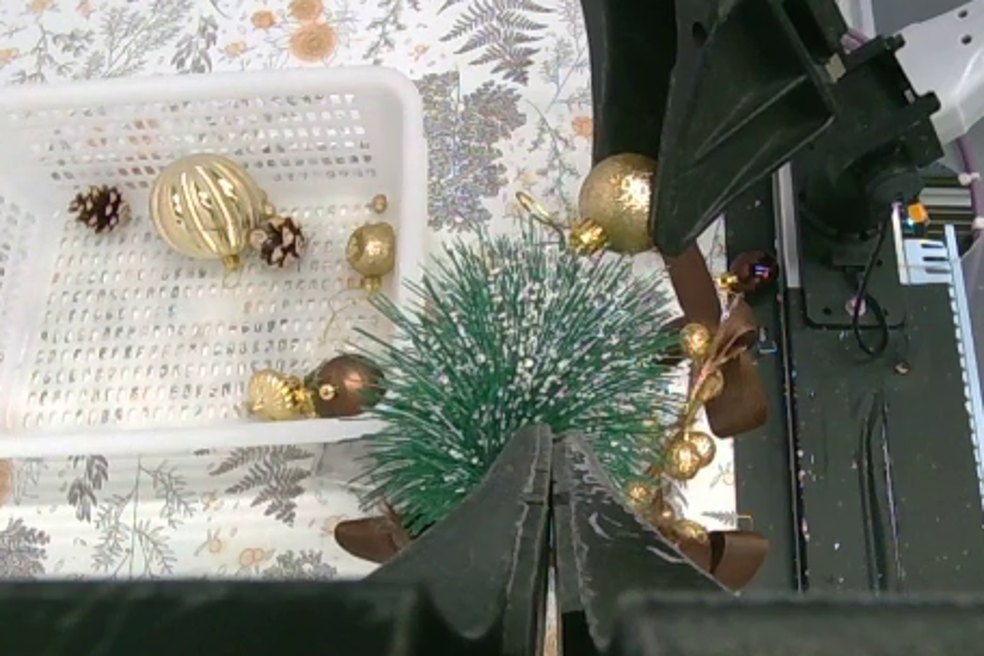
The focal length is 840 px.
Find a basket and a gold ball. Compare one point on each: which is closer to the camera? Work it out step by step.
Basket: at (26, 333), depth ~ 62.5 cm
Gold ball: at (616, 190), depth ~ 30.7 cm
Compare the depths: 30.7 < 62.5
Answer: gold ball
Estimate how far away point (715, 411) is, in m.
0.330
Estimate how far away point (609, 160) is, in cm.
31.5
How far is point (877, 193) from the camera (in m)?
0.532
